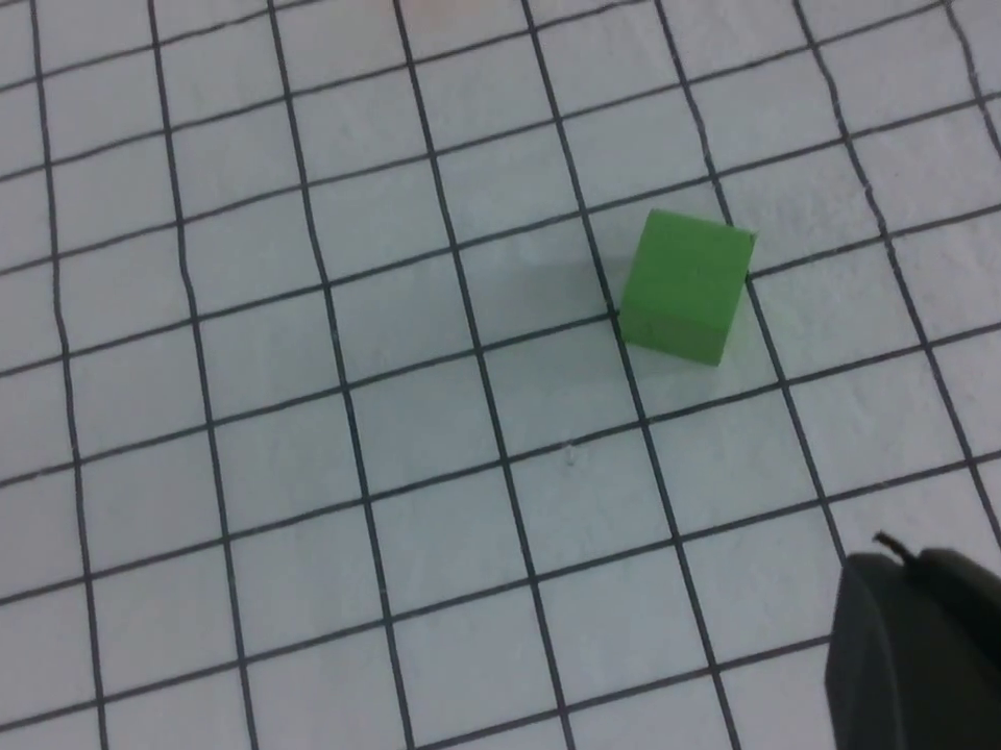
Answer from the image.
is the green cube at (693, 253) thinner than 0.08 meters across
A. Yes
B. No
A.
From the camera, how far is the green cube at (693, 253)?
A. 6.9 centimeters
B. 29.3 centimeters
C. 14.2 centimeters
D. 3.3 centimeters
B.
